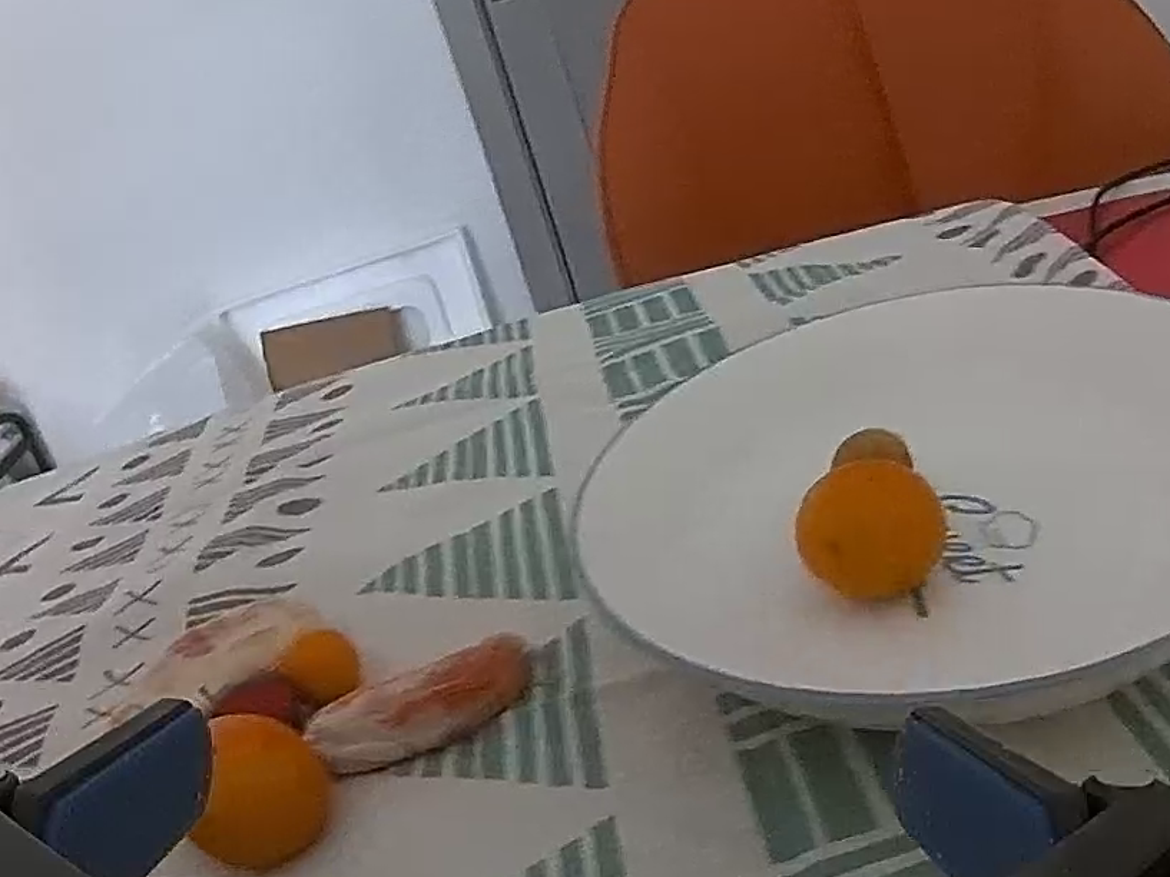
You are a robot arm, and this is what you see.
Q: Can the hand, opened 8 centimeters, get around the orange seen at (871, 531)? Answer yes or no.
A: yes
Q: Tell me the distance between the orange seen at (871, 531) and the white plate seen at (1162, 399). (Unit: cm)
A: About 10.8 centimeters apart.
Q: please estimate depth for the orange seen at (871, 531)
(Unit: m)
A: 0.261 meters from the camera.
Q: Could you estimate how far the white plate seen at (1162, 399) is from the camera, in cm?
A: The white plate seen at (1162, 399) sits about 28.0 centimeters away.
